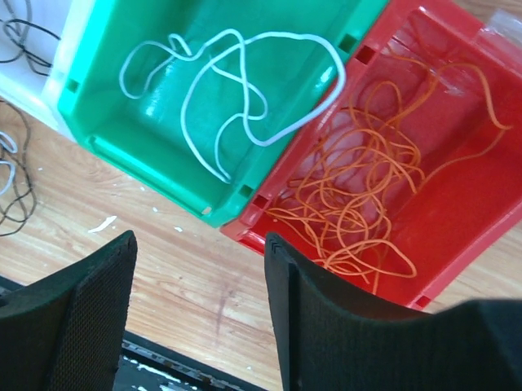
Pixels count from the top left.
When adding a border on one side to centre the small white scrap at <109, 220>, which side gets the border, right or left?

left

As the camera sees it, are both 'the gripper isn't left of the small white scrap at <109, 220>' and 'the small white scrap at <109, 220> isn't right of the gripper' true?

yes

